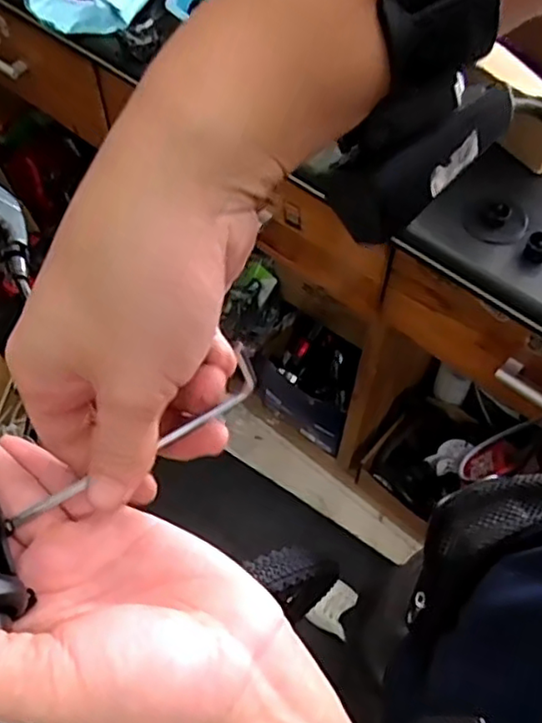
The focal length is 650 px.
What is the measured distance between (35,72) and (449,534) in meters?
1.09

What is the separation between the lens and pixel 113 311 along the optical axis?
7.31 inches

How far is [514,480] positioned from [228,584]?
0.972ft

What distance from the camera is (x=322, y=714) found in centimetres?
21.6

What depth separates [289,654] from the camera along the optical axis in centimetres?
21.8

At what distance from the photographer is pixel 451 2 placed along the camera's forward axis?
0.19 metres

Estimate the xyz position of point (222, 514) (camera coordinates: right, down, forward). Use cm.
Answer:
(-11.4, 35.8, 148.1)

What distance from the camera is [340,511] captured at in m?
1.49

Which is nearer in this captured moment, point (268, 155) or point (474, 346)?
point (268, 155)

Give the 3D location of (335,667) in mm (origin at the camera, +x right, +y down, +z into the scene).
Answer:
(134, 634, 1292)

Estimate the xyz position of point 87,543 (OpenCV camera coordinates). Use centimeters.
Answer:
(-6.9, 6.8, 23.7)

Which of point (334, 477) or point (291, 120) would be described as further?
point (334, 477)

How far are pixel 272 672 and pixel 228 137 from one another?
16.7cm

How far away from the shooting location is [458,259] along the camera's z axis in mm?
773

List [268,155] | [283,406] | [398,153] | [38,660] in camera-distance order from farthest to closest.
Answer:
[283,406] → [398,153] → [268,155] → [38,660]

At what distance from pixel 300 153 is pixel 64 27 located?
0.92 meters

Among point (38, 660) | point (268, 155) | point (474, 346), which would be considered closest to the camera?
point (38, 660)

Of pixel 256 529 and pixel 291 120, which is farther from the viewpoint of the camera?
pixel 256 529

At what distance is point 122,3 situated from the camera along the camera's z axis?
0.98m

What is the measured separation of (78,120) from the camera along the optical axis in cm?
118.7

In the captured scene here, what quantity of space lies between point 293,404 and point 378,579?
0.42 m

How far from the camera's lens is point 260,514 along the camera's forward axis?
4.873 feet

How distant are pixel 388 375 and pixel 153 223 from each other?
1069 millimetres
